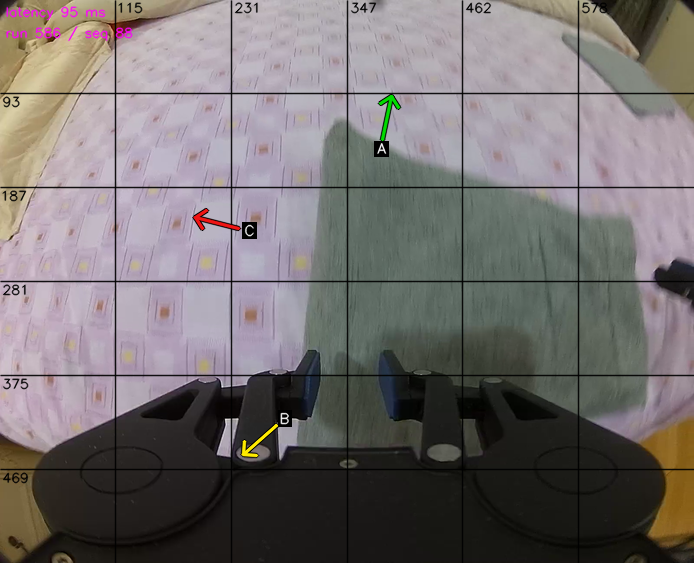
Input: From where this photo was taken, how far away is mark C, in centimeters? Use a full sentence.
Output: Along the camera's viewing axis, mark C is 22.4 cm out.
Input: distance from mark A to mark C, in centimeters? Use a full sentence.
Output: In the real scene, mark A and mark C are separated by 21.2 cm, point to point.
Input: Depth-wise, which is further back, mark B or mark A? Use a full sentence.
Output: As for mark B and mark A, the farther away is mark A.
